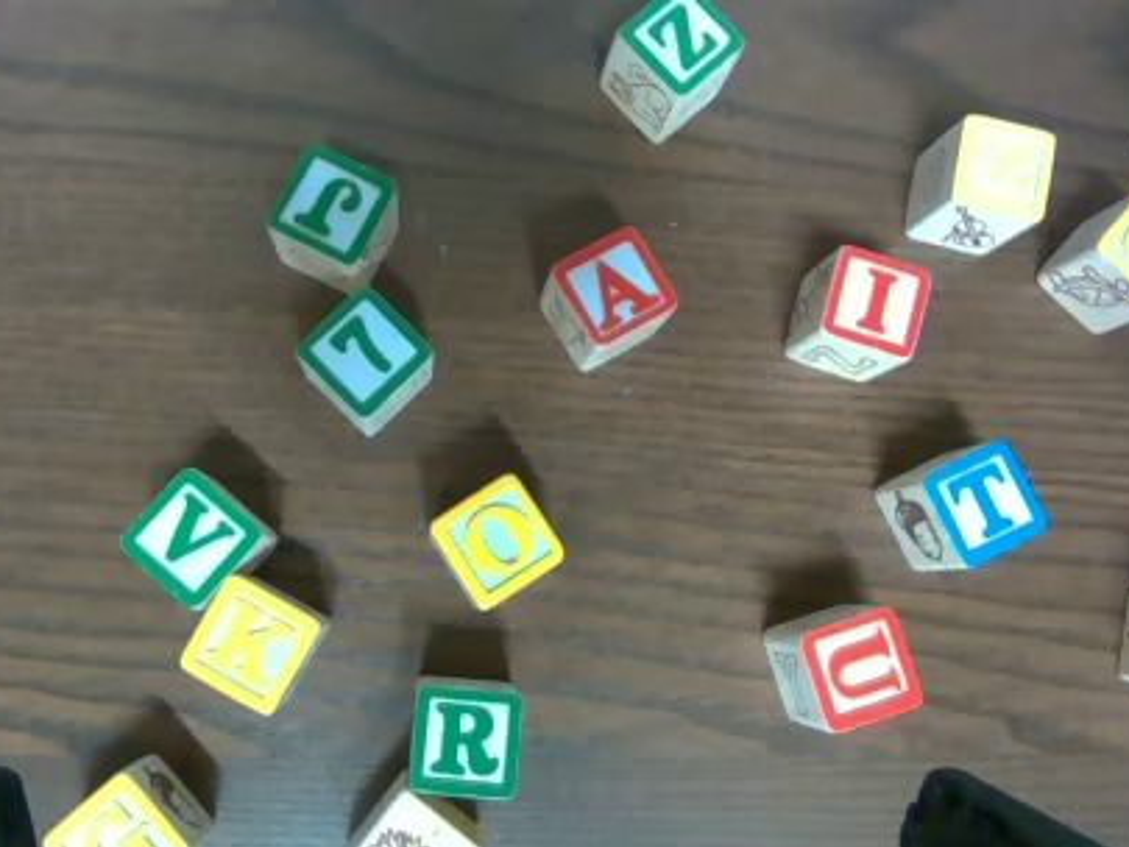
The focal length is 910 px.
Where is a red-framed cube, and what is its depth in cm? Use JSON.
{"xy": [606, 296], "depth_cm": 26.9}
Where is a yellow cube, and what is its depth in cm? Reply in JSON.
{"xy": [494, 539], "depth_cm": 26.0}
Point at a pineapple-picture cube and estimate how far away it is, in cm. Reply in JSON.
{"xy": [419, 840], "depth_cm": 25.0}
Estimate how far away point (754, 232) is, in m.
0.305
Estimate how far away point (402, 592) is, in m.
0.287
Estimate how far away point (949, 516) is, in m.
0.267
